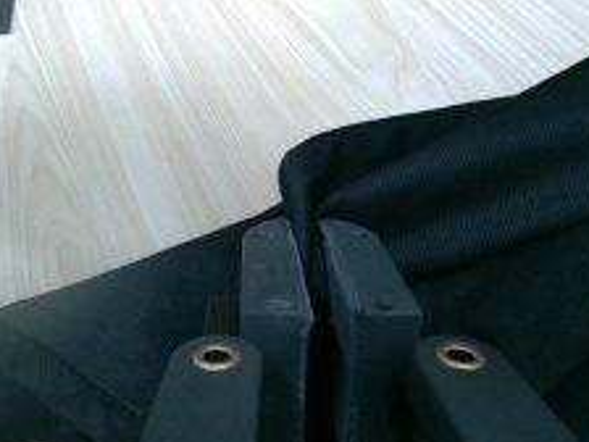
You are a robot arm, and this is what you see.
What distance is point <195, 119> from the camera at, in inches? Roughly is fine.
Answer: 11
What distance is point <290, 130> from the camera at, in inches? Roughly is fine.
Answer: 10
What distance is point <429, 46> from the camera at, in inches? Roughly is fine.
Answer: 12
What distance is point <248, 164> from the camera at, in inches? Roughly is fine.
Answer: 10
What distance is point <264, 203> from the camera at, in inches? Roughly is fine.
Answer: 9
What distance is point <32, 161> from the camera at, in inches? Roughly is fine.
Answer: 10
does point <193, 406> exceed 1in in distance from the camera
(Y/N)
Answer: Y
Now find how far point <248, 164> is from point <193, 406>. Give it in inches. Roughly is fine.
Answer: 8
